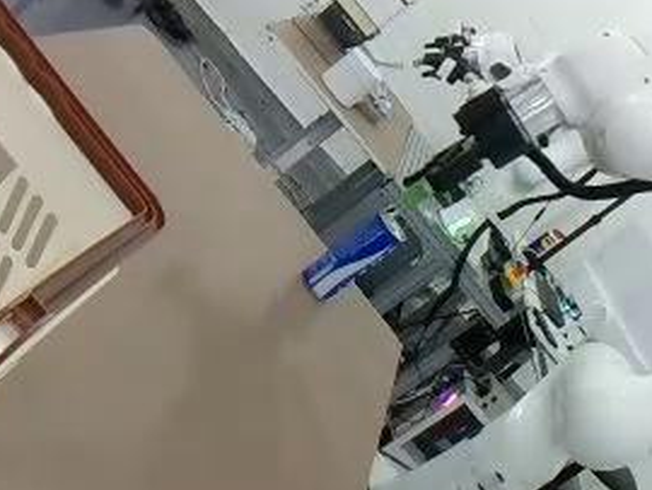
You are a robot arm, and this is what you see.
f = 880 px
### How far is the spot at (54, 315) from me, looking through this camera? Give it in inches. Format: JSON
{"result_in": 12.1}

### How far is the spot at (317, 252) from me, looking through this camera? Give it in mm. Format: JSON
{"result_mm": 1210}

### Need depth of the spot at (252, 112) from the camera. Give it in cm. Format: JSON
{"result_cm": 464.9}

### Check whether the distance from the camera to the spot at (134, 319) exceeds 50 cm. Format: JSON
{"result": true}

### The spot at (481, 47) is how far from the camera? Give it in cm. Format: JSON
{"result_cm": 274.1}

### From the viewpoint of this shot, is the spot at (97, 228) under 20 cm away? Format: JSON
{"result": false}

